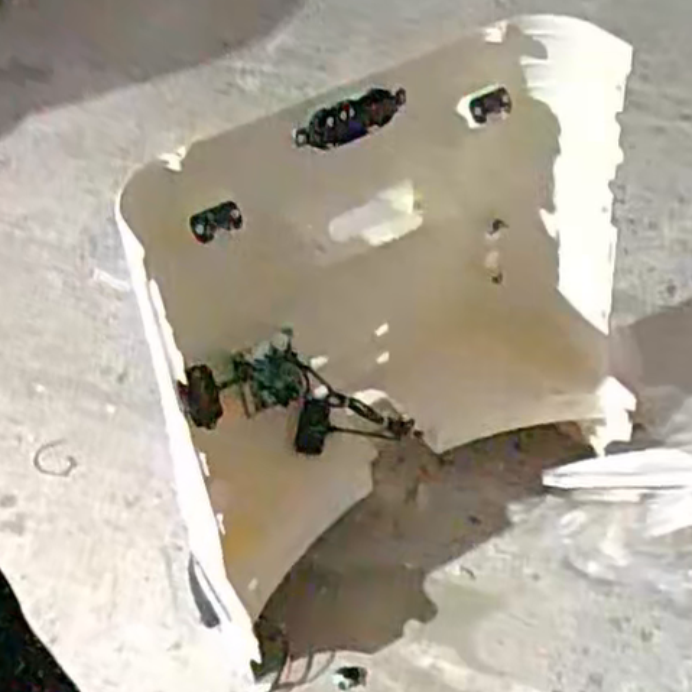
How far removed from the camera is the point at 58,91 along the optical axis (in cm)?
152.3

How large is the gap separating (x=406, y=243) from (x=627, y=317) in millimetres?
504

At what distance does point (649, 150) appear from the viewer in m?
1.478

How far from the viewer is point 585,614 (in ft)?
3.381

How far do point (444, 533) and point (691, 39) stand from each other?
951 millimetres

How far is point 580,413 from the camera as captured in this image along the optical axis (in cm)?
105.2

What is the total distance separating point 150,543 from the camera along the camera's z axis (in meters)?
1.149

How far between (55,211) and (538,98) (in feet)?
2.906

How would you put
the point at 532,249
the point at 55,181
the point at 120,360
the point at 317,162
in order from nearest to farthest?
1. the point at 317,162
2. the point at 532,249
3. the point at 120,360
4. the point at 55,181

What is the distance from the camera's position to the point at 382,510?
44.42 inches

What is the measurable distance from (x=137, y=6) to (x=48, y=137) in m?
0.255

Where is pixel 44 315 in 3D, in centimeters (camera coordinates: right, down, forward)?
(-40.6, -4.1, 134.5)

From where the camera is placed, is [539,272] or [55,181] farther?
[55,181]

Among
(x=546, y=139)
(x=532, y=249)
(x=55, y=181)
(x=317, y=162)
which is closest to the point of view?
(x=317, y=162)

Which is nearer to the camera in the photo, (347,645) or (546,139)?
(546,139)

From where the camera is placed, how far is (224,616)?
104.3 centimetres

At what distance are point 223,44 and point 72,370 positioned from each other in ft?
1.981

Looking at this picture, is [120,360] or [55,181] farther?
[55,181]

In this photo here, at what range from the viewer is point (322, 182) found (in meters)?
0.787

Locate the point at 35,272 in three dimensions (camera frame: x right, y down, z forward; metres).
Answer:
(-0.444, -0.105, 1.429)

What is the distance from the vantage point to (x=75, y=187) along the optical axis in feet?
5.023

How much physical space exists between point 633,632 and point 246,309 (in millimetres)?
508

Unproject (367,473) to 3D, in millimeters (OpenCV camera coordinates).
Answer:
(22, 128, 1015)
